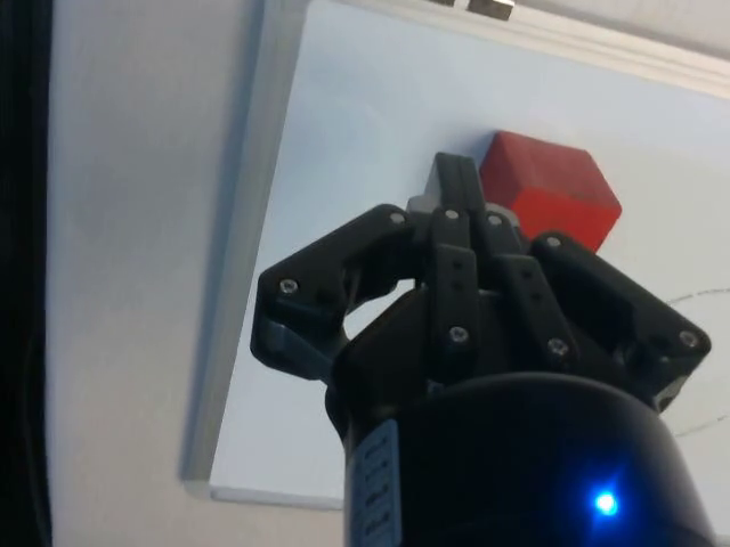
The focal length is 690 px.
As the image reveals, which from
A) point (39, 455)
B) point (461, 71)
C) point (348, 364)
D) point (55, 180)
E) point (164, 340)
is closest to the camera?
point (348, 364)

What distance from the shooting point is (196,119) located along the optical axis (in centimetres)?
32.2

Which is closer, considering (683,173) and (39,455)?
(683,173)

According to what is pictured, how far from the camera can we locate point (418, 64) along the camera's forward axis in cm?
30.7

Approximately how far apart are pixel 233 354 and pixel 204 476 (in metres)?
0.136

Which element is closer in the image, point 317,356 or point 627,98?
point 317,356

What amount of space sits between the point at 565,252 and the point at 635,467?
85 mm

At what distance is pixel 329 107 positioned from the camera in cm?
31.9

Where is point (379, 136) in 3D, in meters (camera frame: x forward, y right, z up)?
(0.330, 0.006, 0.071)

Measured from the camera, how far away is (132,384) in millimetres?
446

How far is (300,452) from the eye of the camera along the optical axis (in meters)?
0.494

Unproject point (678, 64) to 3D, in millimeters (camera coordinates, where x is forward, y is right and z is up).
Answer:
(313, 139, 99)

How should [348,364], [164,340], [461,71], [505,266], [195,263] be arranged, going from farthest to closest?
[164,340]
[195,263]
[461,71]
[505,266]
[348,364]

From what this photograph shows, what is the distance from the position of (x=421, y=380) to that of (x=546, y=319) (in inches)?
1.17

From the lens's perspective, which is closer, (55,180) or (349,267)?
(349,267)

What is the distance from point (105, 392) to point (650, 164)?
0.350 metres

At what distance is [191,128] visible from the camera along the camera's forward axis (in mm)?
325

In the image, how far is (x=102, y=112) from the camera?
0.319 metres

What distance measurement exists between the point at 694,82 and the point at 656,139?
0.099 feet

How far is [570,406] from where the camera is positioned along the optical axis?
115 millimetres

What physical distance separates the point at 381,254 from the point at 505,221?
0.122 feet

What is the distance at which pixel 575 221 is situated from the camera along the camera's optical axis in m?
0.300

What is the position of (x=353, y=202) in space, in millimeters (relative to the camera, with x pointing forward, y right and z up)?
(354, -7, 43)
